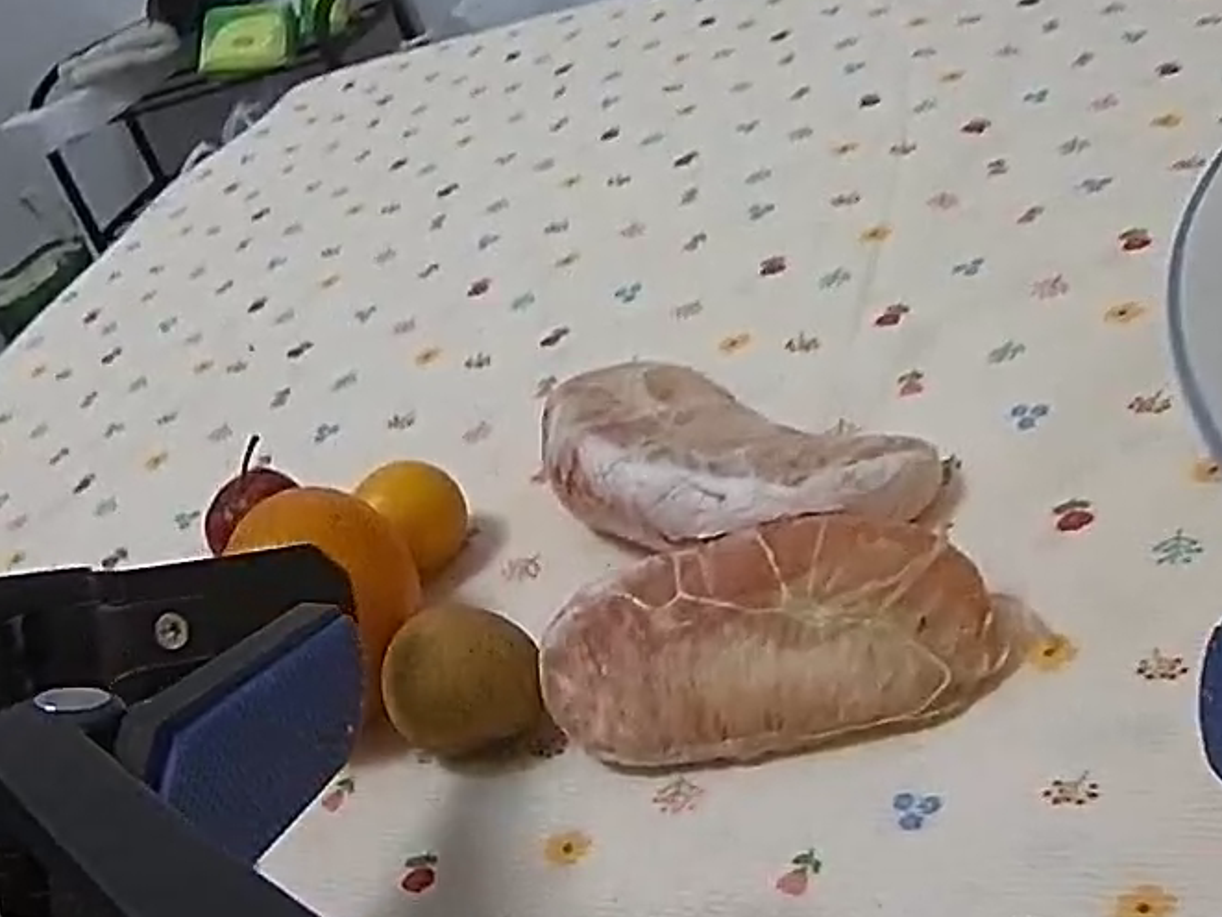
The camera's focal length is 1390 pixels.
Prompt: If a curtain were drawn across the photo starting from the right edge, would the peeled pink pomelo segment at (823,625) be hidden before the centre is?
Response: Yes.

Prompt: Hit the peeled pink pomelo segment from its left side, as seen in the image: would it move toward the picture's middle?
Response: No.

